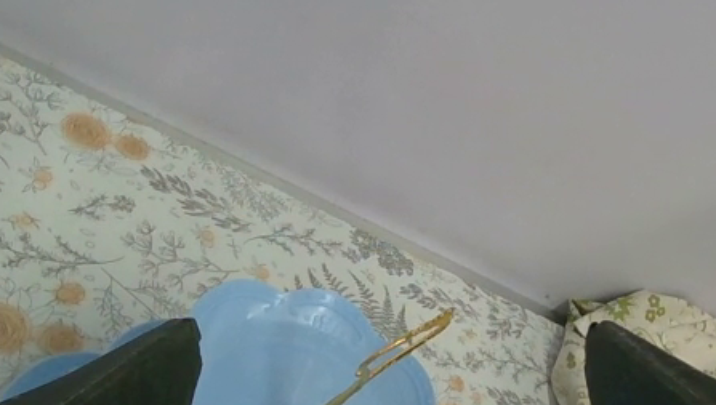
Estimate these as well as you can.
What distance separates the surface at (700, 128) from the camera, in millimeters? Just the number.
645
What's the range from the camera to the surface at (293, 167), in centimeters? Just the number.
71.5
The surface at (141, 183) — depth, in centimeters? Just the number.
61.6
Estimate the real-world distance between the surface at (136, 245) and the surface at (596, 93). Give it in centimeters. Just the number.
42.5
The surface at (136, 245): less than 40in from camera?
Yes
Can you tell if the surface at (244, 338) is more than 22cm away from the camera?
Yes
